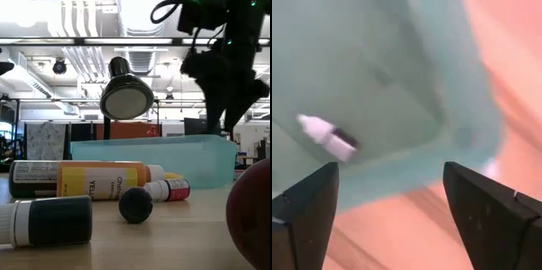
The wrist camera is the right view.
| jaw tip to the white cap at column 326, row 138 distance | 0.104 meters |
